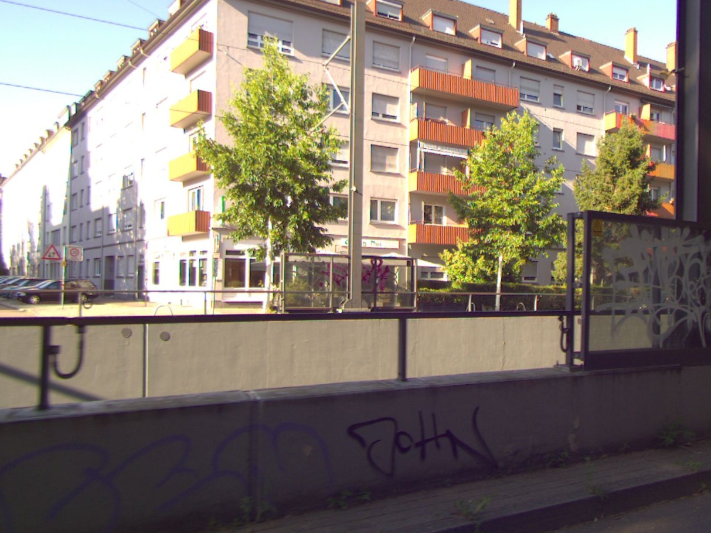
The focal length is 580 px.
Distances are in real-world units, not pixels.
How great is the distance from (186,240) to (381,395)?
20.1 metres

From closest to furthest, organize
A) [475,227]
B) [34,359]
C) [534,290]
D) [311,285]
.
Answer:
1. [34,359]
2. [311,285]
3. [475,227]
4. [534,290]

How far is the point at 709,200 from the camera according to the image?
484 cm

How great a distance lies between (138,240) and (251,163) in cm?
2039

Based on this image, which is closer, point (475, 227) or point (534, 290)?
point (475, 227)

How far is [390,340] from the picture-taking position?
40.7 feet

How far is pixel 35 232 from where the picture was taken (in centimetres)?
7194

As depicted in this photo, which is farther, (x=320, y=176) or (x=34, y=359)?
(x=320, y=176)

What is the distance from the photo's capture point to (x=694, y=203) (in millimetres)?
4862

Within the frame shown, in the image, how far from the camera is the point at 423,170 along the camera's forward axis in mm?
34679

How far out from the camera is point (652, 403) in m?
4.50

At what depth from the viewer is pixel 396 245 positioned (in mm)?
33599

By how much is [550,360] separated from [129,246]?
3344 cm

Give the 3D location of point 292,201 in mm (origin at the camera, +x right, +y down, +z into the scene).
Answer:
(-2107, -2112, 20063)

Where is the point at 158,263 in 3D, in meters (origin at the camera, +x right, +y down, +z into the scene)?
(-11.57, -0.15, 35.75)

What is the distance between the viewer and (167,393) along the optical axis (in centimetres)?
1060

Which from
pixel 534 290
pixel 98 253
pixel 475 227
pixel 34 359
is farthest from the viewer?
pixel 98 253

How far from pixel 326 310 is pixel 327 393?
161 centimetres

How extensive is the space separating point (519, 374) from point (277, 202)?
10.8 meters

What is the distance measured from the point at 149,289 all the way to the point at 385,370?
2878 cm

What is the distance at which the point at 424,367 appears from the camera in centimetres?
1270

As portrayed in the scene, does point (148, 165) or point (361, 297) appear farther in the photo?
point (148, 165)

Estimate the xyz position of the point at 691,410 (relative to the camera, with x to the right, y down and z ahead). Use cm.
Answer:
(290, 120, 468)
